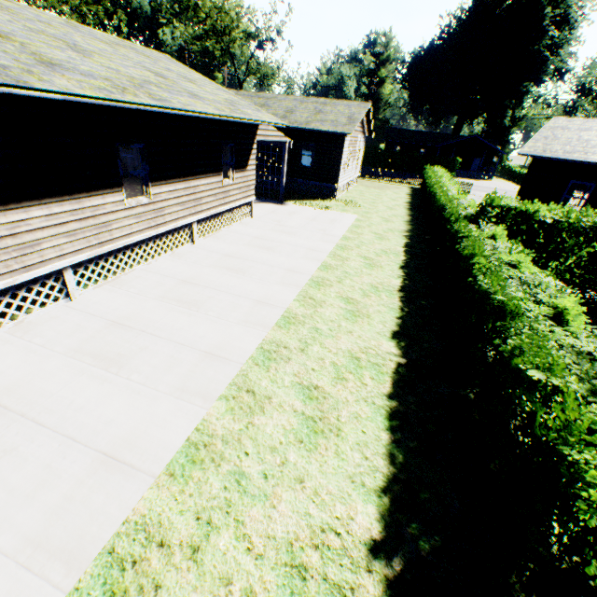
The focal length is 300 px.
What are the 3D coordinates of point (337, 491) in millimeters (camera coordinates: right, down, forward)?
(546, 2717, 4211)

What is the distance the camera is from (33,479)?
392 centimetres

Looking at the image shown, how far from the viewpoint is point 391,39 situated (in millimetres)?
63469

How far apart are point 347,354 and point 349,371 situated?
0.55m

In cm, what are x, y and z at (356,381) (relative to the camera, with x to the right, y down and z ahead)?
(120, 170, 615)

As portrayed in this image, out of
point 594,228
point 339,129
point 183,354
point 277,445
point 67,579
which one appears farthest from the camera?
point 339,129

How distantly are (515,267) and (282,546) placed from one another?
25.5 feet

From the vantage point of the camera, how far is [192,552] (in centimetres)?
345

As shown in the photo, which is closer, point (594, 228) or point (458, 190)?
point (594, 228)

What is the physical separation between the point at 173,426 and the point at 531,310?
6.63m

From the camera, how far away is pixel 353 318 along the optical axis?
8234 mm

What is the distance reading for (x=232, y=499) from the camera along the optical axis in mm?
3977

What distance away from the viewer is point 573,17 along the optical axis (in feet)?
157

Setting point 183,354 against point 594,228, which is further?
point 594,228

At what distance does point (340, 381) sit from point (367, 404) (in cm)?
69

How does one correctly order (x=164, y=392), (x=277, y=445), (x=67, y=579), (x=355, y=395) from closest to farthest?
1. (x=67, y=579)
2. (x=277, y=445)
3. (x=164, y=392)
4. (x=355, y=395)

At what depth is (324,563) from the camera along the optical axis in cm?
349

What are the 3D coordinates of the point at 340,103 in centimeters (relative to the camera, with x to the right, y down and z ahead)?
(327, -1541, 2353)

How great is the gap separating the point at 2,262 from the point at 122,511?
547 centimetres

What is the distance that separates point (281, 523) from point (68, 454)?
10.3 ft

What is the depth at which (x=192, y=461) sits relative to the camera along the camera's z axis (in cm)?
436

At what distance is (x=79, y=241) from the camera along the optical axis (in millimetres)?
7312

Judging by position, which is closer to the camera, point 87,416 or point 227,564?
point 227,564
